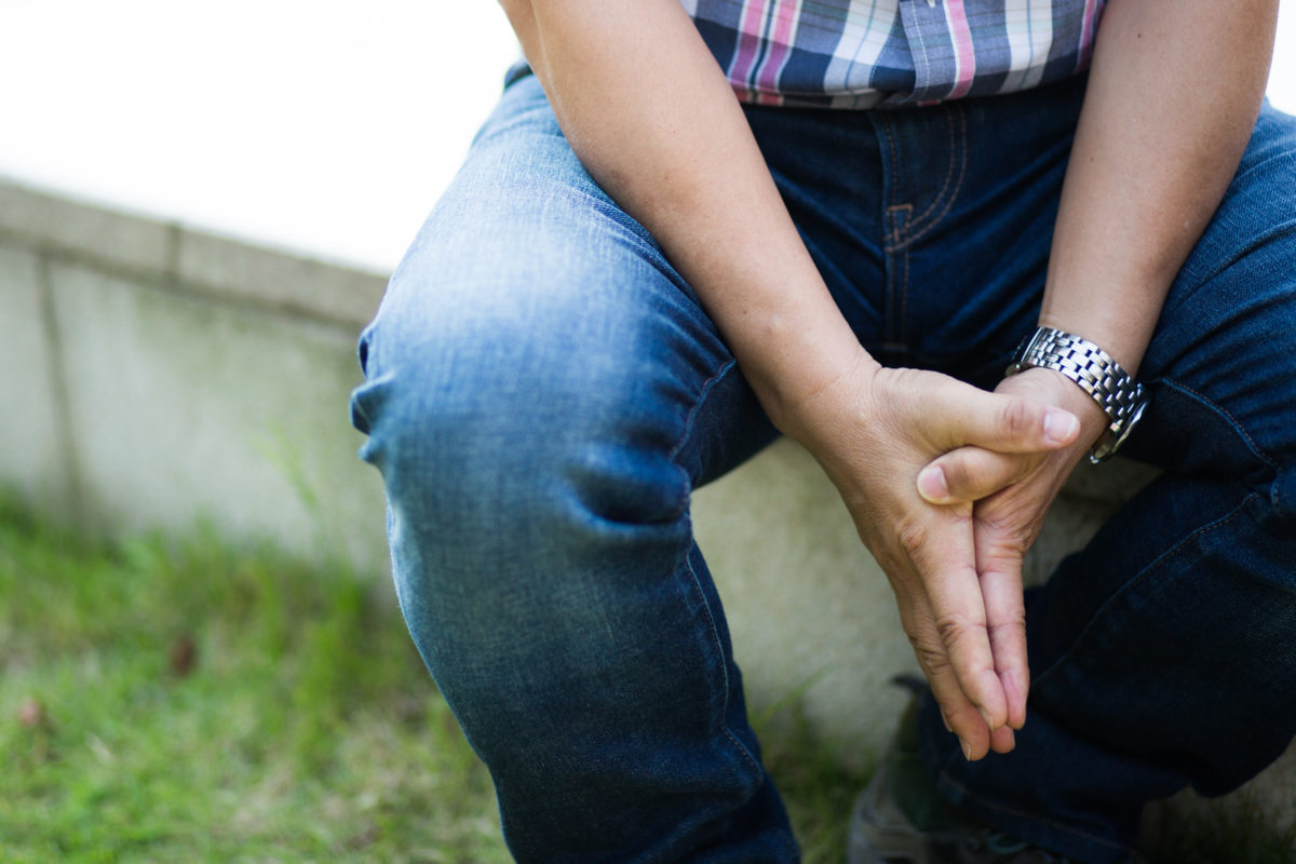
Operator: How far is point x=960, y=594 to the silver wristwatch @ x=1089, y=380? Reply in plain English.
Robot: Close to 4.7 in.
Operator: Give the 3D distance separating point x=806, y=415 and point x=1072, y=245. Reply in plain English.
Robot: Roughly 6.0 in.
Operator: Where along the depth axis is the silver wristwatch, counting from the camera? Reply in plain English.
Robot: It's 27.0 in away.
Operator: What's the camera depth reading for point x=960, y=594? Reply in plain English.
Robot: The depth is 25.6 in.
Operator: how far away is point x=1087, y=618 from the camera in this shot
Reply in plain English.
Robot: Maybe 28.7 in.
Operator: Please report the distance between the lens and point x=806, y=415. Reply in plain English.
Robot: Close to 26.7 in.
